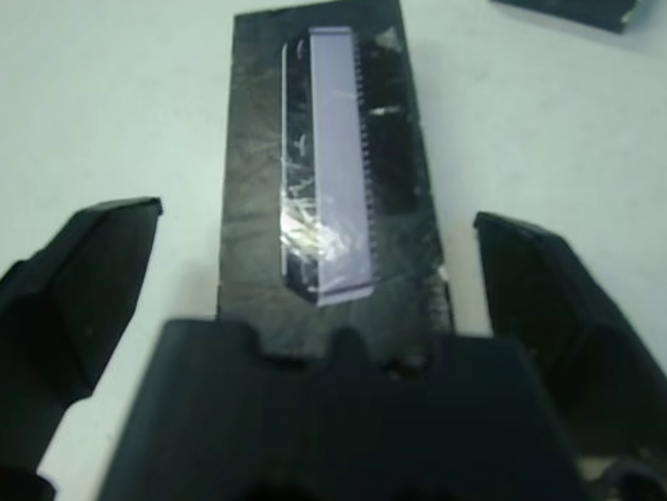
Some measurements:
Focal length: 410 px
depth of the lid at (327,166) 10.8 cm
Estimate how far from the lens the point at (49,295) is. 6.9 cm
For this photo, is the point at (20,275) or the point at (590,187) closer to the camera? the point at (20,275)
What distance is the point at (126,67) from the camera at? 17.5 cm
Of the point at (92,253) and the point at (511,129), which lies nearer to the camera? the point at (92,253)
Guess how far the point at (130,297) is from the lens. 9.7 cm
